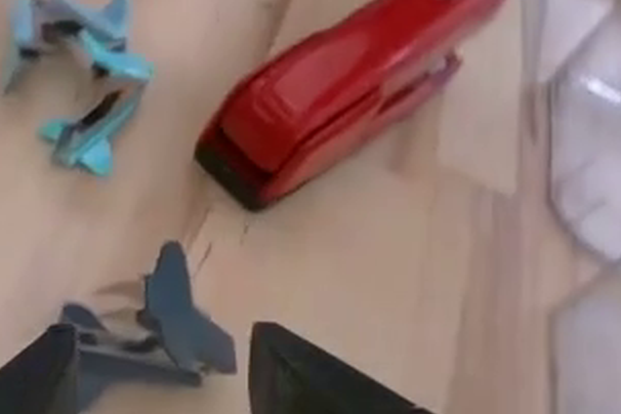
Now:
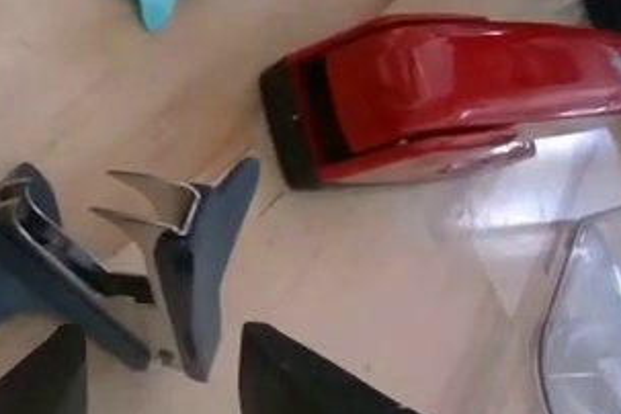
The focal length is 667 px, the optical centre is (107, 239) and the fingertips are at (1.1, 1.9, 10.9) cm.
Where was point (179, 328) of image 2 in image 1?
[181, 353]
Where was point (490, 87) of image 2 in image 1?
[346, 74]
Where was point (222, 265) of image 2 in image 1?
[189, 310]
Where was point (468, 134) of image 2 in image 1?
[346, 113]
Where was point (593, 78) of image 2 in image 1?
[432, 15]
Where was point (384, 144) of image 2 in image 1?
[289, 154]
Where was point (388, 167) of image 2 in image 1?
[305, 164]
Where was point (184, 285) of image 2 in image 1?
[162, 335]
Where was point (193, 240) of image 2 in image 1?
[151, 310]
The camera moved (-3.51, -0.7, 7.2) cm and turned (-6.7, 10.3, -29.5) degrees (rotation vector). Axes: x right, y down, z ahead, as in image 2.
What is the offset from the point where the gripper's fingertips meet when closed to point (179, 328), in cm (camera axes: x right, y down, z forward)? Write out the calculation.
Match in image 1: (181, 353)
Lens distortion: small
With the camera's turn undone = (181, 353) rotated by (6.7, -10.3, 29.5) degrees = (20, 268)
Shift in x = 20 - 179 = -159 px
Pixels from centre = 20 - 107 = -87 px
Depth = (focal length * move right - pixels from centre * move ahead) / shift = (667 * (-3.51) - (-87) * 7.2) / (-159) = (-2341.17 - (-626.4)) / (-159) = -1714.77 / (-159) = 10.8 cm
Right of the camera = (x - centre x) * depth / focal length = (179 - 107) * 10.8 / 667 = 1.2 cm
Down from the camera = (y - centre y) * depth / focal length = (328 - 239) * 10.8 / 667 = 1.4 cm
From the fingertips = (right, down, depth) - fingertips = (1.2, 1.4, 10.8) - (1.1, 1.9, 10.9) = (0.1, -0.5, -0.1) cm
Between the fingers? yes
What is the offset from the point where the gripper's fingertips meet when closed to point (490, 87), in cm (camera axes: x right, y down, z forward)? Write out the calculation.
Match in image 1: (346, 74)
Lens distortion: small
With the camera's turn undone = (346, 74) rotated by (6.7, -10.3, 29.5) degrees = (293, 111)
Shift in x = 293 - 490 = -197 px
Pixels from centre = 293 - 107 = 186 px
Depth = (focal length * move right - pixels from centre * move ahead) / shift = (667 * (-3.51) - 186 * 7.2) / (-197) = (-2341.17 - 1339.2) / (-197) = -3680.37 / (-197) = 18.7 cm
Right of the camera ~ 10.9 cm
Down from the camera ~ -4.3 cm
From the fingertips = (right, down, depth) - fingertips = (10.9, -4.3, 18.7) - (1.1, 1.9, 10.9) = (9.8, -6.2, 7.8) cm
Between the fingers? no
